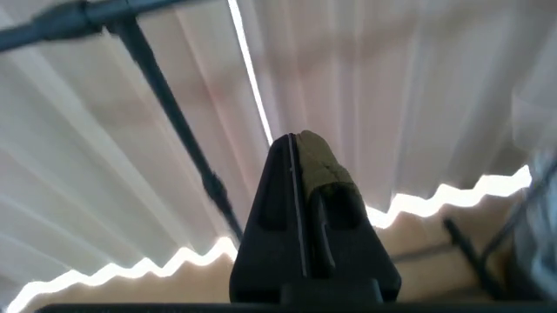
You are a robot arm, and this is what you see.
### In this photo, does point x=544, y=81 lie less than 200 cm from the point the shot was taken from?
Yes

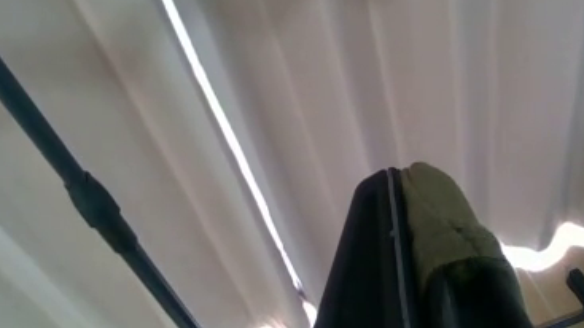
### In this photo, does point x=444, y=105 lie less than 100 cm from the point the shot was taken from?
Yes

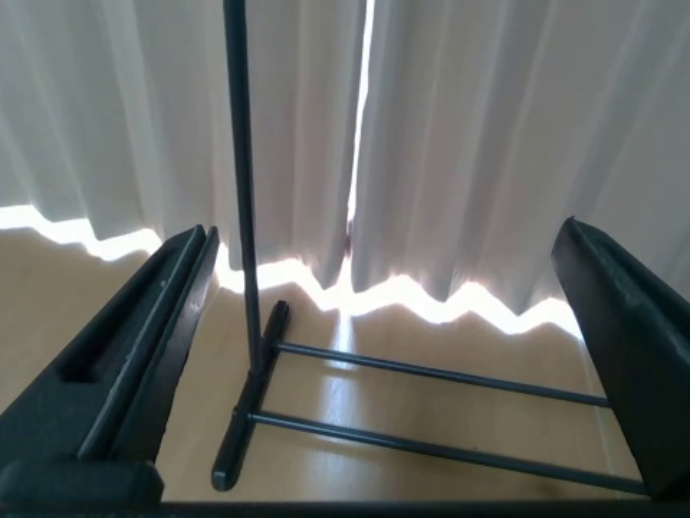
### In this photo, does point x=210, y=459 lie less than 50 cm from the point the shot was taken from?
No

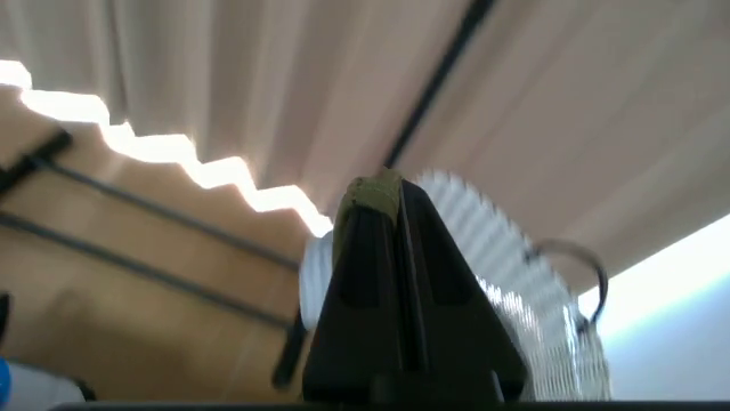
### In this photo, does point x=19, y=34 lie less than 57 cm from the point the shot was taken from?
No

